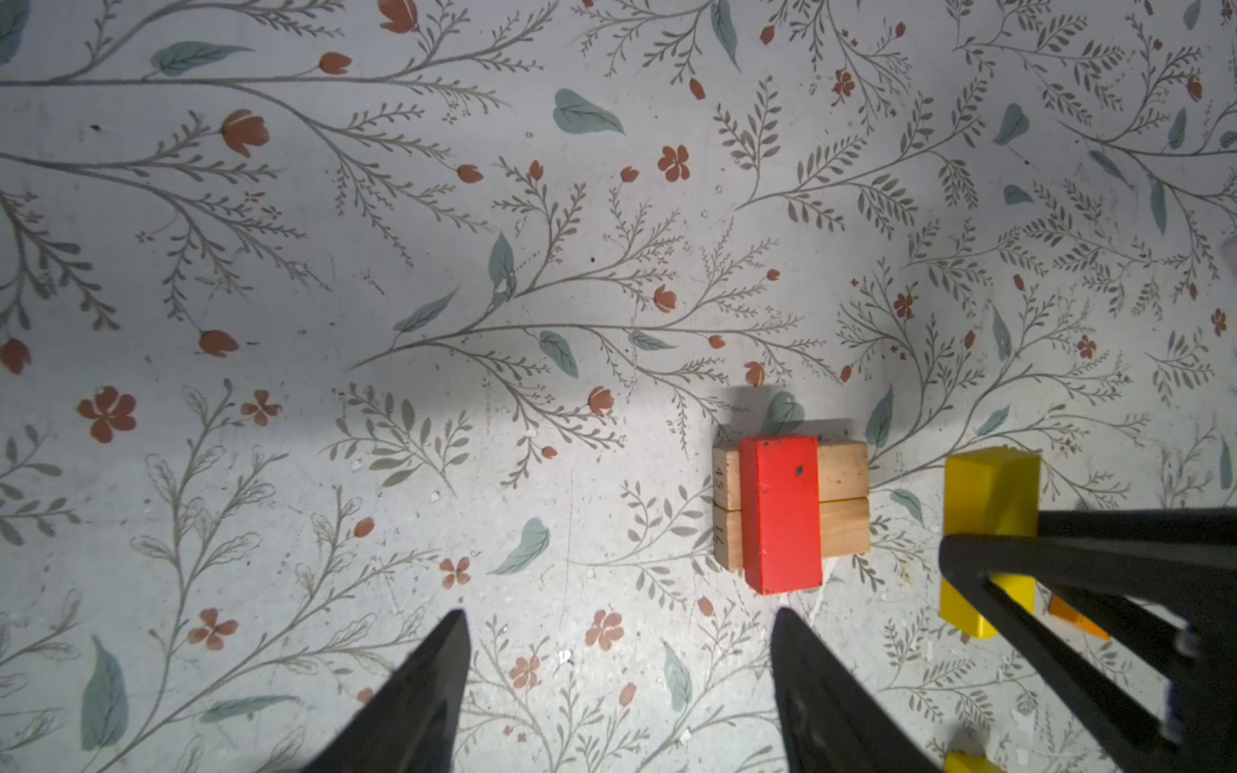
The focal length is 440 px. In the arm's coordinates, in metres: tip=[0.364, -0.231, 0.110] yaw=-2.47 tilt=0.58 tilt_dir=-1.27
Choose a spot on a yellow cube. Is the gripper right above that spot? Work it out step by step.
Yellow cube: at (994, 476)
Spot straight below the gripper: (562, 529)
Gap right in the picture ≈ 0.139 m
Gap up in the picture ≈ 0.026 m
Picture right, in the arm's axes = (cos(yaw), sin(yaw)) = (cos(-2.47), sin(-2.47)) = (-0.783, -0.622)
Picture up, in the arm's axes = (-sin(yaw), cos(yaw)) = (0.622, -0.783)
Move = gap right × picture right + gap up × picture up = 0.139 × (-0.783, -0.622) + 0.026 × (0.622, -0.783) = (-0.093, -0.107) m
Goal = tip + move = (0.364, -0.231) + (-0.093, -0.107) = (0.271, -0.338) m
Length of the move = √((-0.093)² + (-0.107)²) = 0.142 m
Lined up (within 0.02 m)? 0.142 ≥ 0.02, so no
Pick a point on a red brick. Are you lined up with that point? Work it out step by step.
Red brick: at (775, 460)
Spot straight below the gripper: (562, 529)
Gap right in the picture ≈ 0.084 m
Gap up in the picture ≈ 0.028 m
Picture right, in the arm's axes = (cos(yaw), sin(yaw)) = (cos(-2.47), sin(-2.47)) = (-0.783, -0.622)
Picture up, in the arm's axes = (-sin(yaw), cos(yaw)) = (0.622, -0.783)
Move = gap right × picture right + gap up × picture up = 0.084 × (-0.783, -0.622) + 0.028 × (0.622, -0.783) = (-0.048, -0.074) m
Goal = tip + move = (0.364, -0.231) + (-0.048, -0.074) = (0.316, -0.305) m
Length of the move = √((-0.048)² + (-0.074)²) = 0.088 m
Lined up (within 0.02 m)? 0.088 ≥ 0.02, so no
